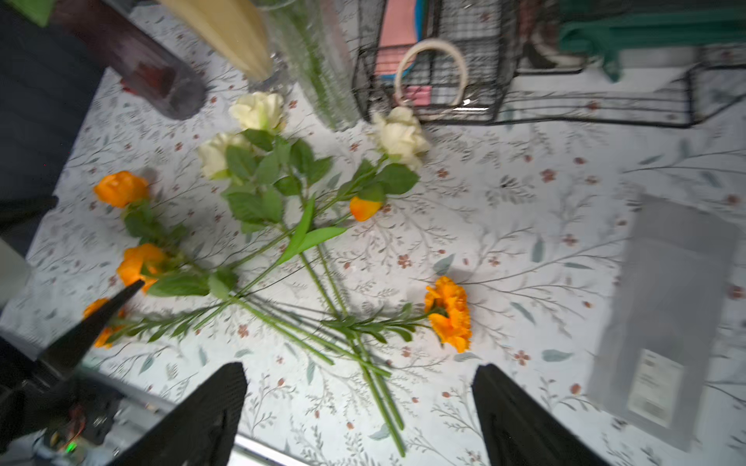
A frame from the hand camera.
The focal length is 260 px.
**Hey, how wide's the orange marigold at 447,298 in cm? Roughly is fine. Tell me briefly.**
Roughly 4 centimeters.

